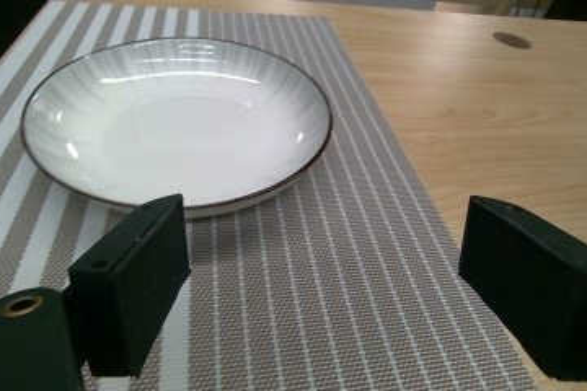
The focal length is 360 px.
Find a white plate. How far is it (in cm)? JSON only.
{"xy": [191, 118], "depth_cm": 25.1}
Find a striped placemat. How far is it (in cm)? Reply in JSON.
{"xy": [325, 303], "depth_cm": 17.3}
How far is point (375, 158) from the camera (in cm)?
25.3
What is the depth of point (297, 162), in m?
0.216
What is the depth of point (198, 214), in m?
0.170
